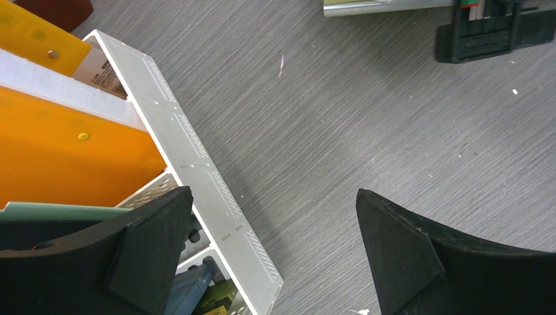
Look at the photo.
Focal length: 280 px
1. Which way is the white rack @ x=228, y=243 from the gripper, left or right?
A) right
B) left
B
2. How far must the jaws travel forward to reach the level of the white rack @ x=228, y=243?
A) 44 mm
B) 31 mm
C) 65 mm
B
